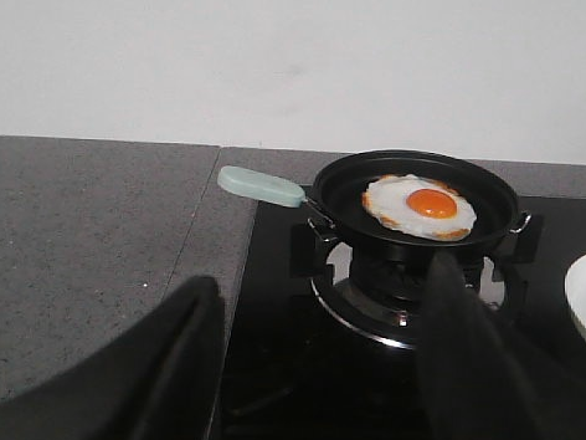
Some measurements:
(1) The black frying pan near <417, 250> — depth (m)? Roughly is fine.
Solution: 0.41 m
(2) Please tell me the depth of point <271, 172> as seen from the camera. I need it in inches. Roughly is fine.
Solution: 28 in
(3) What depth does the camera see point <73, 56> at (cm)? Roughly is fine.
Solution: 71 cm
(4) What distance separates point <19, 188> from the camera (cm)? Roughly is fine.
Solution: 66 cm
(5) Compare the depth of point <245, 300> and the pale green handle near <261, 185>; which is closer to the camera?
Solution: The pale green handle near <261, 185>
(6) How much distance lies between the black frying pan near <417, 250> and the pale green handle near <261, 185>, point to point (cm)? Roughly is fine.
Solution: 12 cm
